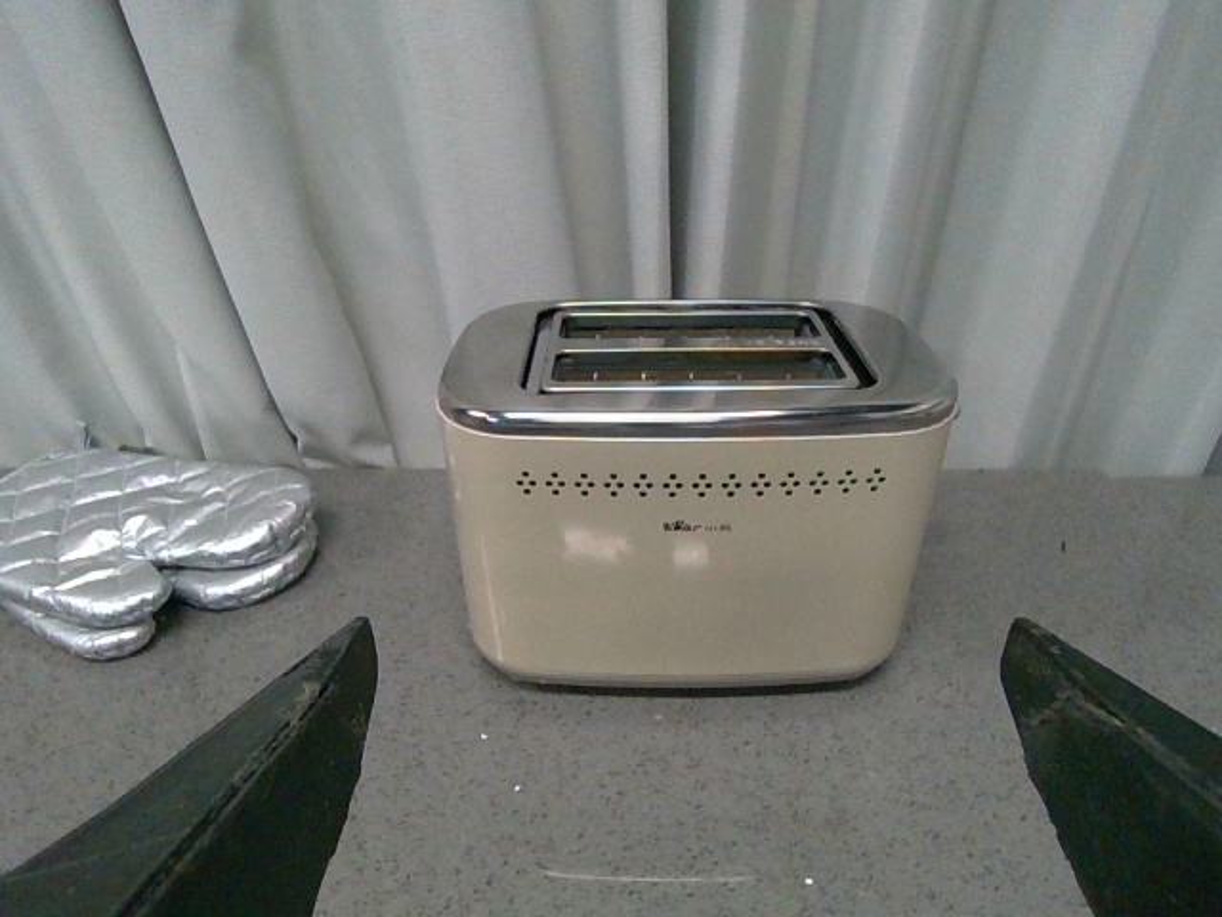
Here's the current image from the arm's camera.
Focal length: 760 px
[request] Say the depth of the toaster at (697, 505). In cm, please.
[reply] It's roughly 34.9 centimetres from the lens.
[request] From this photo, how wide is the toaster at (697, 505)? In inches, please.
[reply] About 9.0 inches.
